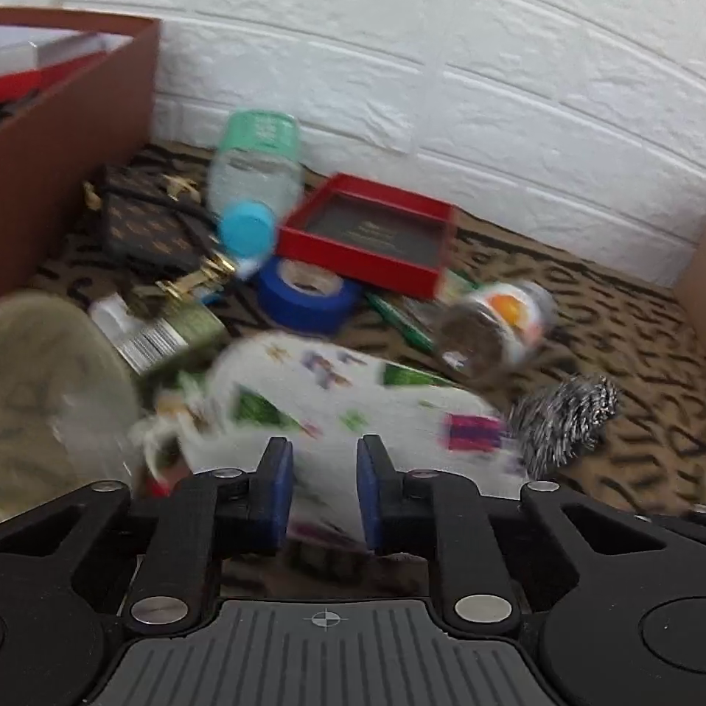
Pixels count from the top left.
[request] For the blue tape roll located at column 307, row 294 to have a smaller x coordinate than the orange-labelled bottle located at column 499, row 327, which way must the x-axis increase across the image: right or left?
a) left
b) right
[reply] b
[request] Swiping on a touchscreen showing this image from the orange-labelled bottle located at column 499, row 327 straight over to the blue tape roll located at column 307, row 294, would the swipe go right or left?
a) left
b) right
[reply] a
